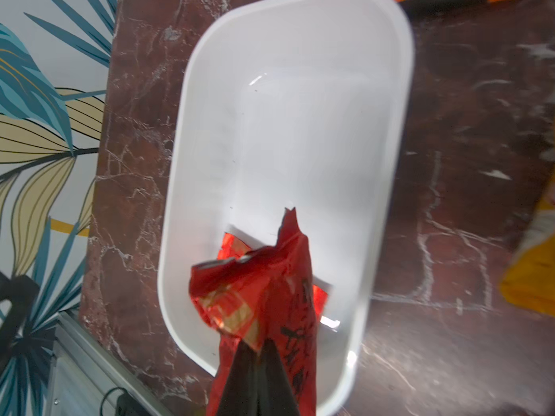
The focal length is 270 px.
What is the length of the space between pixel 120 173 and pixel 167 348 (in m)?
0.228

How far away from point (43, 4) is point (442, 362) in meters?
0.600

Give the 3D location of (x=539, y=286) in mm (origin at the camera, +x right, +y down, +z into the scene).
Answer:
(114, 32, 130)

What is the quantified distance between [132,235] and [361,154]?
305 mm

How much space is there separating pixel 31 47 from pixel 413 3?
0.481m

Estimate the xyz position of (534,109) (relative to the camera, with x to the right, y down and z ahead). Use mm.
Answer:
(146, -53, 166)

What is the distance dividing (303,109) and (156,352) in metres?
0.314

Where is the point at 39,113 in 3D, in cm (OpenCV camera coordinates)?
(-36.0, -13.3, 36.9)

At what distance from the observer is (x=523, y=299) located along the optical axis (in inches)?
5.26

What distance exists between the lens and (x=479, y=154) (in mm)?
177

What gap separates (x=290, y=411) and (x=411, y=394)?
173mm

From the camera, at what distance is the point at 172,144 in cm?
31.2

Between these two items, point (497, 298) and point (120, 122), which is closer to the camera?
point (497, 298)

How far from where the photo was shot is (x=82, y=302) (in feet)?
1.344

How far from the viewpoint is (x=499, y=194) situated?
17.3 centimetres

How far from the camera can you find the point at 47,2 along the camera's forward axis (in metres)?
0.353

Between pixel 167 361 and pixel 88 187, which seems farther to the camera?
pixel 88 187

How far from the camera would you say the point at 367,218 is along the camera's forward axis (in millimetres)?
205

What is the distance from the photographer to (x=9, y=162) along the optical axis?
350mm

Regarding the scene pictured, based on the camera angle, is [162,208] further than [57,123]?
No

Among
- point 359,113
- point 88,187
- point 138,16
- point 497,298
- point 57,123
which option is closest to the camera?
point 497,298

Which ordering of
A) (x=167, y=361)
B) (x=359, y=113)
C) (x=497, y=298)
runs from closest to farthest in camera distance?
(x=497, y=298) < (x=359, y=113) < (x=167, y=361)

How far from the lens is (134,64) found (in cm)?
35.1
